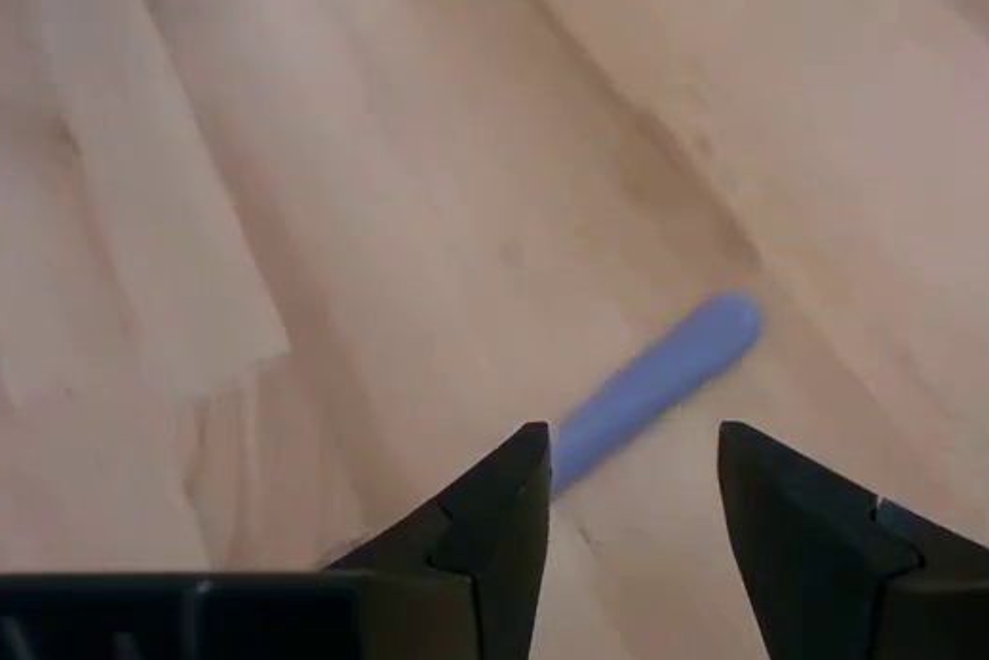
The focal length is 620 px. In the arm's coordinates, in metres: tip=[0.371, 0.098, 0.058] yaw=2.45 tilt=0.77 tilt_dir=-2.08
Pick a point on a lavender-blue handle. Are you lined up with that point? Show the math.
Lavender-blue handle: pixel (714, 335)
Going straight down, the gripper lands at: (661, 496)
Error right in the image ≈ 0.016 m
Error up in the image ≈ 0.045 m
Image right, in the arm's axes = (cos(yaw), sin(yaw)) = (cos(2.45), sin(2.45)) = (-0.770, 0.638)
Image up, in the arm's axes = (-sin(yaw), cos(yaw)) = (-0.638, -0.770)
Move = error right · image right + error up · image up = 0.016 · (-0.770, 0.638) + 0.045 · (-0.638, -0.770) = (-0.041, -0.024) m
Target = tip + move = (0.371, 0.098) + (-0.041, -0.024) = (0.330, 0.074) m
Distance to move = √((-0.041)² + (-0.024)²) = 0.048 m
Lined up (within 0.02 m)? 0.048 ≥ 0.02, so no
